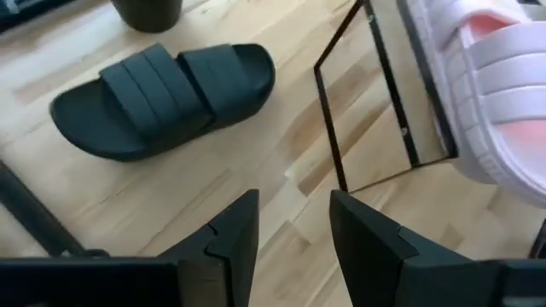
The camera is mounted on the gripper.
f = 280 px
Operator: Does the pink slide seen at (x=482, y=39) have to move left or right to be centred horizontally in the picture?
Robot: Left
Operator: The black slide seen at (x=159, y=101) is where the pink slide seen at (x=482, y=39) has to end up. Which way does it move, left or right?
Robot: Left
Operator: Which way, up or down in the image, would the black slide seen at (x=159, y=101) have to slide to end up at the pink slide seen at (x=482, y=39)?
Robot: Up
